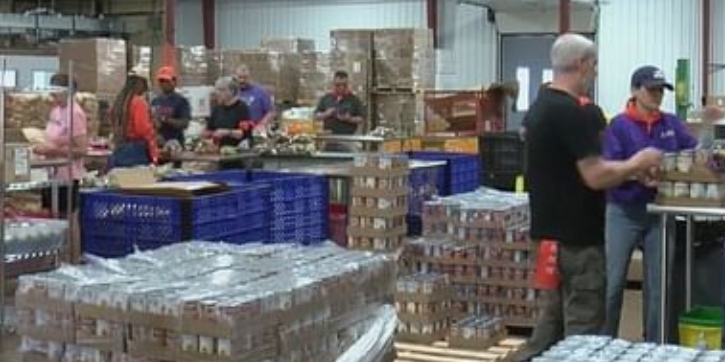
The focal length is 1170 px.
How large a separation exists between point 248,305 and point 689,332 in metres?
2.42

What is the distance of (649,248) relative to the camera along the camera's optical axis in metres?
5.27

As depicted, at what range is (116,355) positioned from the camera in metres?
3.95

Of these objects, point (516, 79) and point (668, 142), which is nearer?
point (668, 142)

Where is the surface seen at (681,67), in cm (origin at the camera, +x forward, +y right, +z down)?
(1278, 351, -124)

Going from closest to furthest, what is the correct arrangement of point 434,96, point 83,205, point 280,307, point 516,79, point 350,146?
point 280,307 < point 83,205 < point 350,146 < point 434,96 < point 516,79

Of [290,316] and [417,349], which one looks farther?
[417,349]

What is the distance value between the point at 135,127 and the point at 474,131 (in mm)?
5542

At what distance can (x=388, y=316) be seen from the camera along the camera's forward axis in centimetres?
470

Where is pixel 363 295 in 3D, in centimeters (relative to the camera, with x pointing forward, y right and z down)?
(456, 0, 45)

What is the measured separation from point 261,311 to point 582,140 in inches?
58.4

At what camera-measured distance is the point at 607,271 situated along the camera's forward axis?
5.20 m

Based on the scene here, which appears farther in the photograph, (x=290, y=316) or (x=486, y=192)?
(x=486, y=192)

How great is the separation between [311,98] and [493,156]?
535cm

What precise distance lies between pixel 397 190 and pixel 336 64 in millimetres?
7741

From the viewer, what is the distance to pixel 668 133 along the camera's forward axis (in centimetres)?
531

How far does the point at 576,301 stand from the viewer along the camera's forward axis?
4.70 metres

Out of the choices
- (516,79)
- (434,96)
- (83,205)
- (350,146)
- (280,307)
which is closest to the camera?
(280,307)

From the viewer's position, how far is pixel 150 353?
3888 millimetres

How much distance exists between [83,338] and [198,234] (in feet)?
7.92

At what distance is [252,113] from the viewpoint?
36.1ft

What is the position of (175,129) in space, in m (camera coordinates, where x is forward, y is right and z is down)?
(9.66, -1.54, -0.43)

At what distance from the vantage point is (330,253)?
15.8 ft
